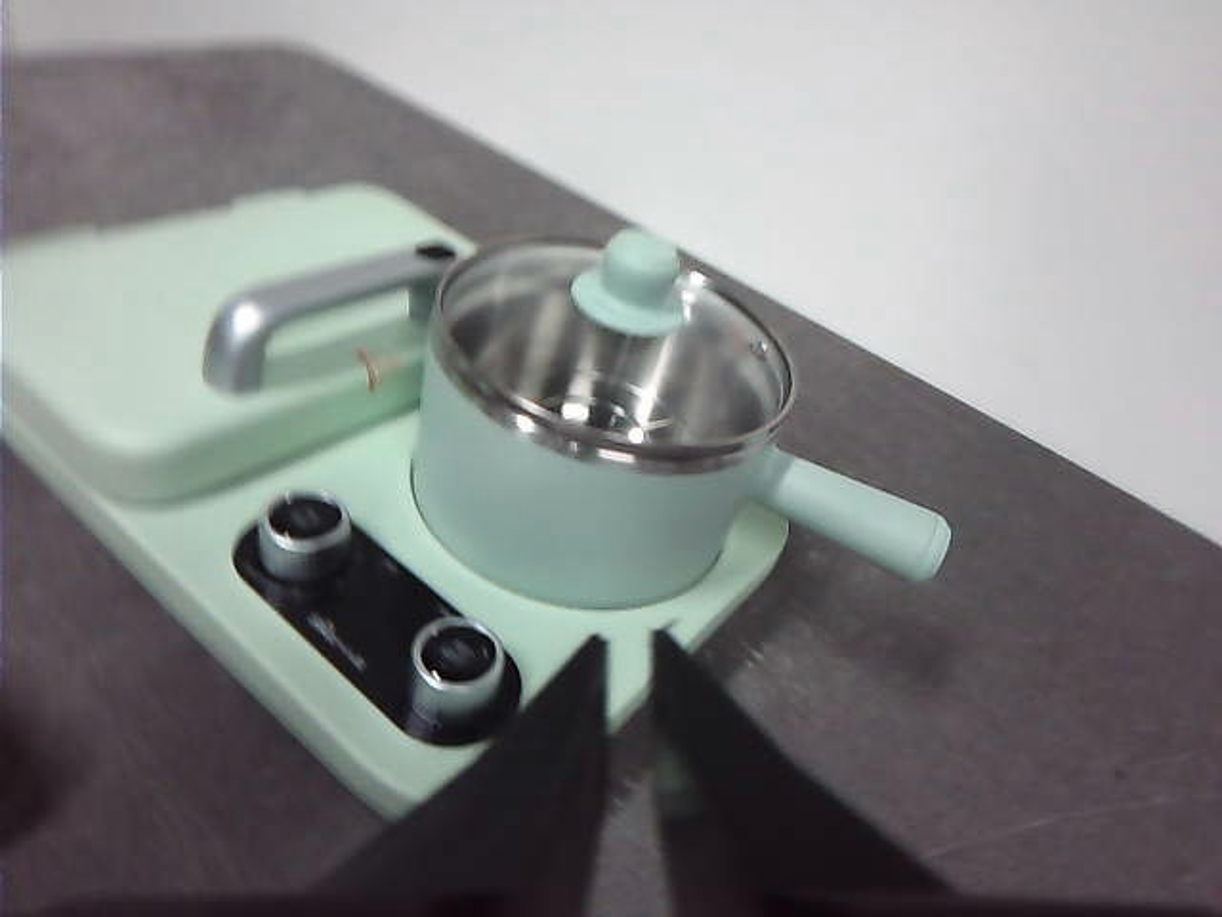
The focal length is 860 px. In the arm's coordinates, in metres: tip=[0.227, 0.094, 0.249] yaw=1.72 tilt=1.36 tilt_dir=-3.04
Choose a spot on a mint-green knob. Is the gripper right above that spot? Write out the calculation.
Mint-green knob: pixel (625, 295)
Spot straight below the gripper: below the image
Gap right in the image ≈ 0.009 m
Gap up in the image ≈ 0.232 m
Image right, in the arm's axes = (cos(yaw), sin(yaw)) = (cos(1.72), sin(1.72)) = (-0.149, 0.989)
Image up, in the arm's axes = (-sin(yaw), cos(yaw)) = (-0.989, -0.149)
Move = gap right × image right + gap up × image up = 0.009 × (-0.149, 0.989) + 0.232 × (-0.989, -0.149) = (-0.231, -0.026) m
New position = tip + move = (0.227, 0.094) + (-0.231, -0.026) = (-0.004, 0.068) m
Length of the move = √((-0.231)² + (-0.026)²) = 0.232 m
Lined up (within 0.02 m)? 0.232 ≥ 0.02, so no
